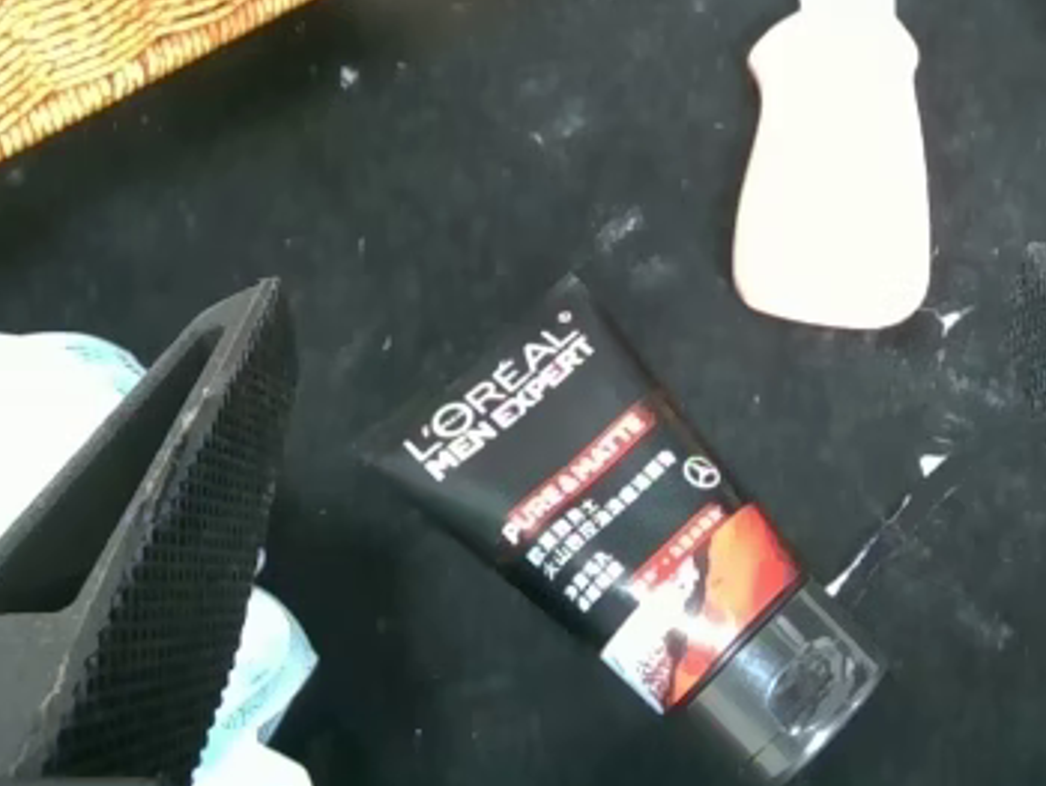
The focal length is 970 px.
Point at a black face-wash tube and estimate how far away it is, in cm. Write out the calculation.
Pixel: (548, 455)
Edges: (471, 369), (794, 773)
Size in the image = √((794 - 471)² + (773 - 369)²) = 517 px
Real size ≈ 12.2 cm
Depth = focal length · real size / size in the image = 970 · 12.2 / 517 = 22.9 cm
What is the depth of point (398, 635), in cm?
23.6
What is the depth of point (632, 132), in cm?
28.9
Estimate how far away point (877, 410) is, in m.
0.279
